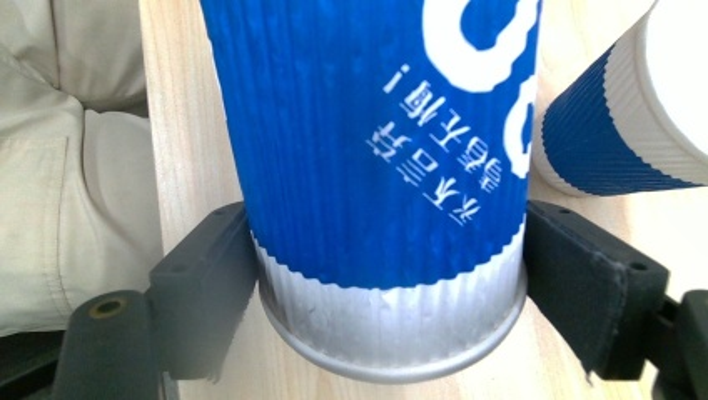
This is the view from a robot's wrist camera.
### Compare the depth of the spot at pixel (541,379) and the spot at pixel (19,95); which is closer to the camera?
the spot at pixel (541,379)

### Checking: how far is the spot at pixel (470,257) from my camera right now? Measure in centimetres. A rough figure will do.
around 7 cm

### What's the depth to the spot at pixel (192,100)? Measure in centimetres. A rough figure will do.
around 20 cm

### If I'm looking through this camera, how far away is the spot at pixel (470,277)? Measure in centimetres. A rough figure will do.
around 7 cm

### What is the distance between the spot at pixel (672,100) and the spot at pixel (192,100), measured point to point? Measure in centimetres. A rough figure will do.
around 21 cm

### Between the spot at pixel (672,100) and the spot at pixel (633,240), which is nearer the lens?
the spot at pixel (672,100)

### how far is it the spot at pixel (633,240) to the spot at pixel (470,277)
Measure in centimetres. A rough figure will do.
around 19 cm

